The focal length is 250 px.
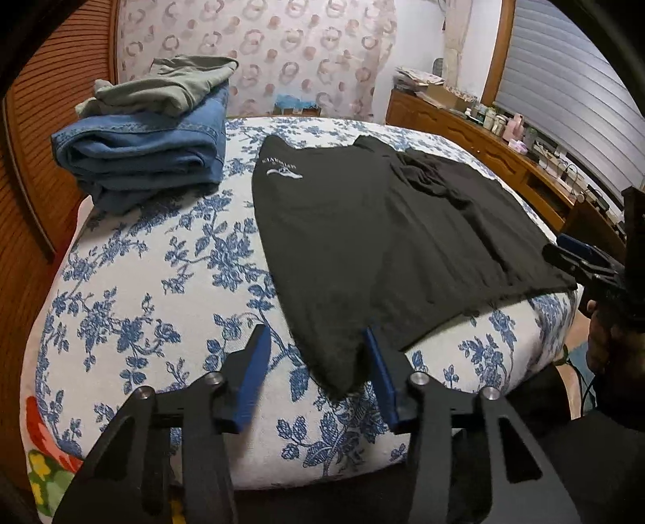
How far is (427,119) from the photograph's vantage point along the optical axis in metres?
1.484

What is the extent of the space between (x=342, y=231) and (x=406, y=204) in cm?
7.9

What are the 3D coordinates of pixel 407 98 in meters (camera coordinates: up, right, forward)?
(1.440, 0.757, 1.606)

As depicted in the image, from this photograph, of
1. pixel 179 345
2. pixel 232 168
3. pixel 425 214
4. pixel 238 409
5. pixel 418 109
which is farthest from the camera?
pixel 418 109

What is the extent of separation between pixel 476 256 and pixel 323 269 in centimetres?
14.7

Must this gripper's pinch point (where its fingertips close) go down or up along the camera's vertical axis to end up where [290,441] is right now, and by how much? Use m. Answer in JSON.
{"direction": "down", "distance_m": 0.043}

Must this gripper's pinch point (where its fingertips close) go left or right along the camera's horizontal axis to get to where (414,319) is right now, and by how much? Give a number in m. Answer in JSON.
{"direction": "right", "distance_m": 0.060}

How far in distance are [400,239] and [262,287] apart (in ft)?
0.359

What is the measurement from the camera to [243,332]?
127 mm

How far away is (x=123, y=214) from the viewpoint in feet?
0.575

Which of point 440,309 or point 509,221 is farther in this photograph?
point 509,221

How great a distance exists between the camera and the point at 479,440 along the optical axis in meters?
0.050

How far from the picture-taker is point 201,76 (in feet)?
0.588

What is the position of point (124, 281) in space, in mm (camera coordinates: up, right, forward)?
(-7, -131, 133)

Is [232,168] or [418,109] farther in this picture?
[418,109]

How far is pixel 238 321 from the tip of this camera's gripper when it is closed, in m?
0.043

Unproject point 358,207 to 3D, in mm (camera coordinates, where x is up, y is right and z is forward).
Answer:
(54, 36, 207)

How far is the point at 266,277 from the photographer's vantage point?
153mm

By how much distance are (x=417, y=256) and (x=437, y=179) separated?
0.155 m

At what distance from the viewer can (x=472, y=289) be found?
0.164m

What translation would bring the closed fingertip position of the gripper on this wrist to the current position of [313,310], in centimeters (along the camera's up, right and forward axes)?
(1.3, -0.2, 0.8)

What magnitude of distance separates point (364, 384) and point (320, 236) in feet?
0.348

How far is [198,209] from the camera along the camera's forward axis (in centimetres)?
18.8

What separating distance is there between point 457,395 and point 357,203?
175 mm

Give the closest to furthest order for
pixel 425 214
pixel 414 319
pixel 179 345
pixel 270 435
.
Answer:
pixel 270 435 → pixel 179 345 → pixel 414 319 → pixel 425 214

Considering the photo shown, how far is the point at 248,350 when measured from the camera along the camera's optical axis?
9.6 cm
